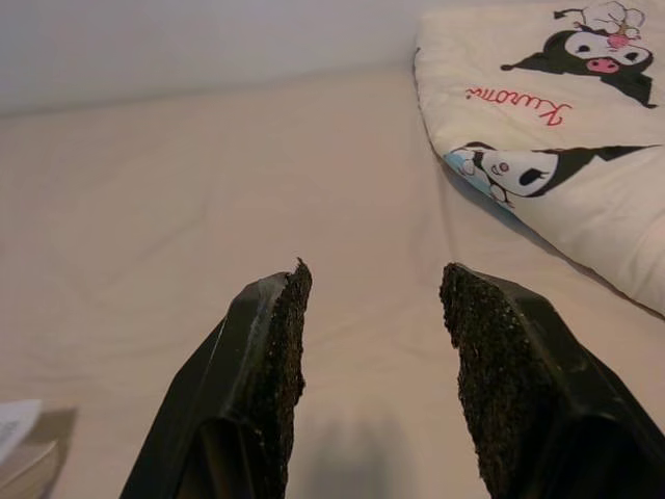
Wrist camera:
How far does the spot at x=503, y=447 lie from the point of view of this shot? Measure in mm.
Around 73 millimeters.
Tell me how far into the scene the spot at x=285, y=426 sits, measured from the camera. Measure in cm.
7.4 centimeters from the camera.
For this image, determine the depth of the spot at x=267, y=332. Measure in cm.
Estimated at 7.1 centimeters.
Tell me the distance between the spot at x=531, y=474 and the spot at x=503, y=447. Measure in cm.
0.8 centimeters
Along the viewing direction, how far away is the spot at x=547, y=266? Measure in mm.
It's about 464 millimeters away.
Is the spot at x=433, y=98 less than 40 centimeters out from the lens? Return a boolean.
false
